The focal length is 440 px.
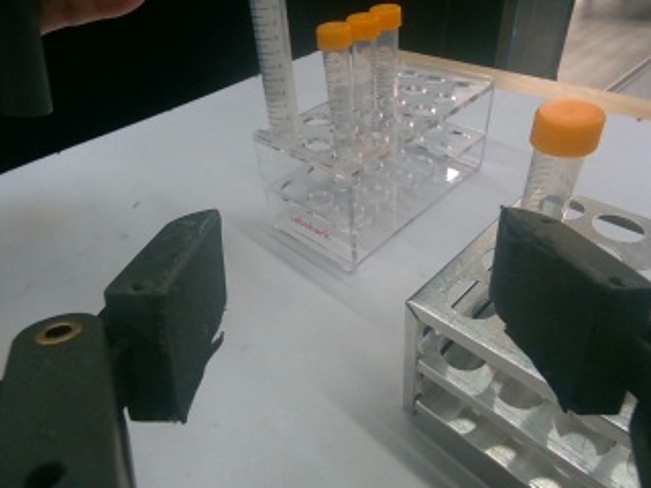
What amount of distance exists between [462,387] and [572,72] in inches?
101.58

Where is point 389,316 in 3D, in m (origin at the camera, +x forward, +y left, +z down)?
(0.247, -0.036, 0.040)

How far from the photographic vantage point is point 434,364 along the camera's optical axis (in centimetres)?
17.2

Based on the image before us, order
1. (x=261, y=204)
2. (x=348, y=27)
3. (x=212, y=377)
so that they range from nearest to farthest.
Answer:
(x=212, y=377), (x=348, y=27), (x=261, y=204)

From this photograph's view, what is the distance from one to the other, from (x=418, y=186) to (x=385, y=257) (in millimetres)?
56

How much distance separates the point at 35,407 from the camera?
0.05 meters

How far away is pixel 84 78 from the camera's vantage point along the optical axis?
0.78 m

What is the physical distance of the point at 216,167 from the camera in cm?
39.3

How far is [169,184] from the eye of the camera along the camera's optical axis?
377mm

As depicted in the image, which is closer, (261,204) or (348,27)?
(348,27)

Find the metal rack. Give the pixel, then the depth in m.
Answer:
[466, 306], 0.155 m

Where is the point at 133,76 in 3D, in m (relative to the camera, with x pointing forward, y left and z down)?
(0.818, 0.357, -0.312)

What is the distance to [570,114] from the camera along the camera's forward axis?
140 mm

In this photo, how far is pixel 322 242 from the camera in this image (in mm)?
283

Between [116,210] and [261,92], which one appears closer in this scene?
[116,210]

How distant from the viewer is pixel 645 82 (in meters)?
2.09

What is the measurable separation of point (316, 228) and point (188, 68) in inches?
28.60

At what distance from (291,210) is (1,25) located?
0.17m
